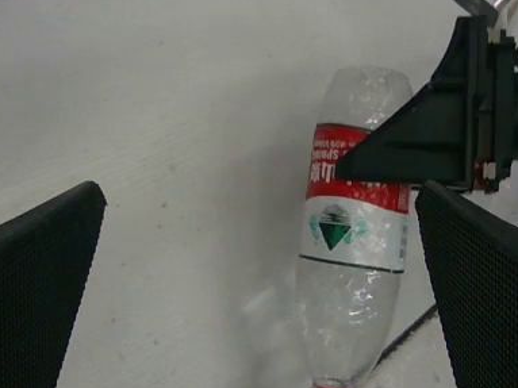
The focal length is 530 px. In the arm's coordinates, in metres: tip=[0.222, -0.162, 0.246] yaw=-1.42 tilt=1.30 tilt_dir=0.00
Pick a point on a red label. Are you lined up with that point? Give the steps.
Red label: pixel (334, 139)
Where the gripper would land, going straight down: (87, 298)
Offset right in the picture: about 0.117 m
Offset up in the picture: about 0.092 m
Picture right, in the arm's axes = (cos(yaw), sin(yaw)) = (cos(-1.42), sin(-1.42)) = (0.150, -0.989)
Picture up, in the arm's axes = (-sin(yaw), cos(yaw)) = (0.989, 0.150)
Move = offset right * picture right + offset up * picture up = 0.117 * (0.150, -0.989) + 0.092 * (0.989, 0.150) = (0.109, -0.102) m
New position = tip + move = (0.222, -0.162) + (0.109, -0.102) = (0.331, -0.264) m
Length of the move = sqrt(0.109^2 + (-0.102)^2) = 0.149 m
Lined up (within 0.02 m)? 0.149 >= 0.02, so no
